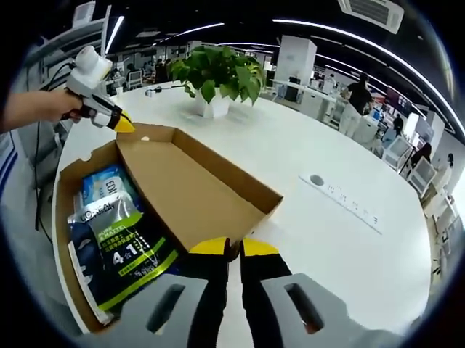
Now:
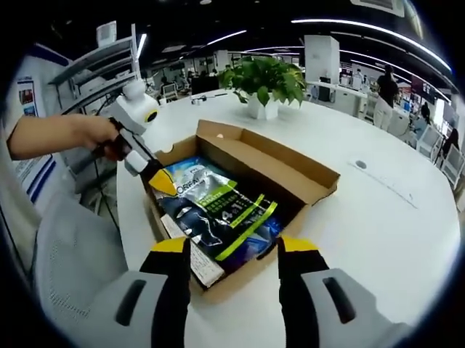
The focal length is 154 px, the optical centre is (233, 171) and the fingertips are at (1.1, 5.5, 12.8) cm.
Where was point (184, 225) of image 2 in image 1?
[82, 260]
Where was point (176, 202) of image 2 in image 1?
[82, 229]
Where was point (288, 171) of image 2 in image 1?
[218, 188]
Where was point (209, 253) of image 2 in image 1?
[95, 299]
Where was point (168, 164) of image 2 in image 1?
[88, 174]
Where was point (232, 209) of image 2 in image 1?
[125, 253]
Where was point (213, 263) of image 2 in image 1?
[100, 309]
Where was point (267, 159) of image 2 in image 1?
[194, 170]
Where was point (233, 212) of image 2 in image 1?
[125, 256]
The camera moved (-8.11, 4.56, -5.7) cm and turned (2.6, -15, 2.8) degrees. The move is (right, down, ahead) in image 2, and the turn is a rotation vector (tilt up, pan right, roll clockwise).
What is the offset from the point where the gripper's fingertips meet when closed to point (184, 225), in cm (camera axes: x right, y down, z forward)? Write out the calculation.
Same point in image 1: (82, 260)
Lens distortion: too large to triangulate
Depth ≈ 18.0 cm
Right of the camera ≈ -6.2 cm
Down from the camera ≈ 6.9 cm
From the fingertips = (right, down, depth) − fingertips = (-6.2, 6.9, 18.0) − (1.1, 5.5, 12.8) = (-7.3, 1.4, 5.2) cm
Between the fingers? no
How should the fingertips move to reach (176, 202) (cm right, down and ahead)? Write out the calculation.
Same point in image 1: (82, 229)
Lens distortion: too large to triangulate
Depth ≈ 21.6 cm
Right of the camera ≈ -8.5 cm
Down from the camera ≈ 4.7 cm
From the fingertips = (right, down, depth) − fingertips = (-8.5, 4.7, 21.6) − (1.1, 5.5, 12.8) = (-9.6, -0.8, 8.8) cm
Between the fingers? no
